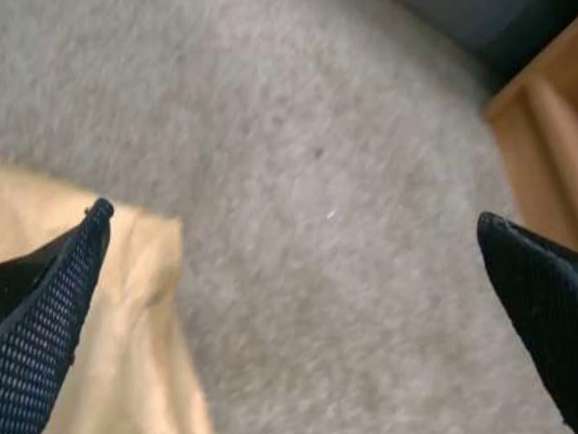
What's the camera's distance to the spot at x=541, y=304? 9.8 cm
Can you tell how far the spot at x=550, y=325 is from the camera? 9.5 cm
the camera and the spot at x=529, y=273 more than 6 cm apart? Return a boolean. true
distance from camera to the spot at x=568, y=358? 9.0 cm
